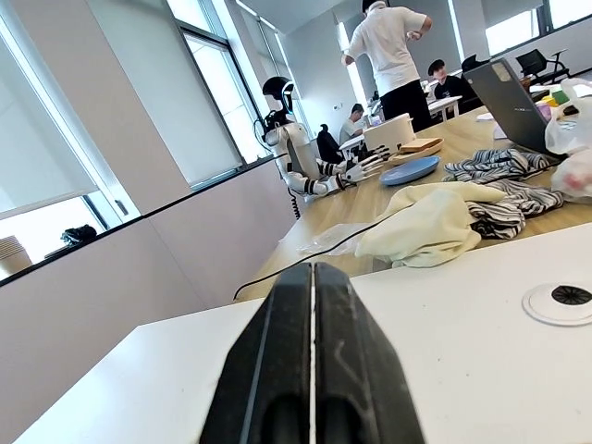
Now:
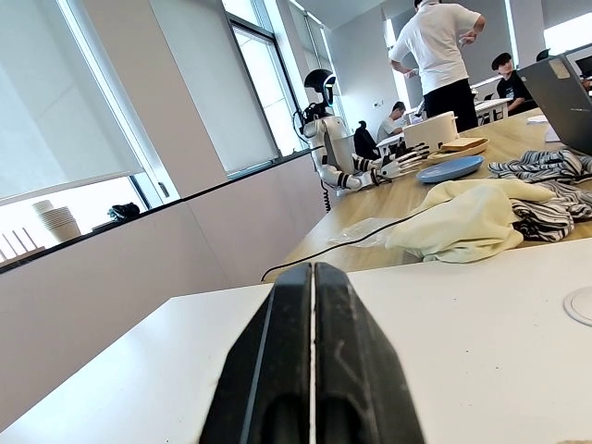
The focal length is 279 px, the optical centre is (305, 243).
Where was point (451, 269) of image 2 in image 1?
[419, 274]
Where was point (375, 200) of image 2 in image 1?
[342, 205]
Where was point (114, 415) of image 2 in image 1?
out of view
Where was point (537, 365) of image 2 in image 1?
[506, 369]
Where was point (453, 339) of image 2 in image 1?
[426, 347]
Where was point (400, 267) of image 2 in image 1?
[372, 275]
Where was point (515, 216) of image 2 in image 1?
[472, 218]
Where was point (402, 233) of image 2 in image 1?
[371, 241]
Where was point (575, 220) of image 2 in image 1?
[526, 216]
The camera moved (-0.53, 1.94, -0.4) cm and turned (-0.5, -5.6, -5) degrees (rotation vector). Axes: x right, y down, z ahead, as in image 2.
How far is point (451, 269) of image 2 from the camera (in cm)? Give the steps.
Match in image 1: (419, 274)
Lens distortion: small
Corrected for the turn = (419, 274) rotated by (0.5, 5.6, 5) degrees = (449, 284)
Disparity in y = 284 − 269 = 15 px
Pixels from centre = 284 − 243 = 41 px
Depth = (focal length × move down − pixels from centre × move ahead) / disparity = (279 × 1.94 − 41 × (-0.4)) / 15 = (541.26 − (-16.4)) / 15 = 557.66 / 15 = 37.2 cm
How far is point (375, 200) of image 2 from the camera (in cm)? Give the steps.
Match in image 1: (342, 205)
Lens distortion: small
Corrected for the turn = (342, 205) rotated by (0.5, 5.6, 5) degrees = (374, 206)
Disparity in y = 206 − 200 = 6 px, too small to triangulate
Estimated depth ≈ 89.3 cm
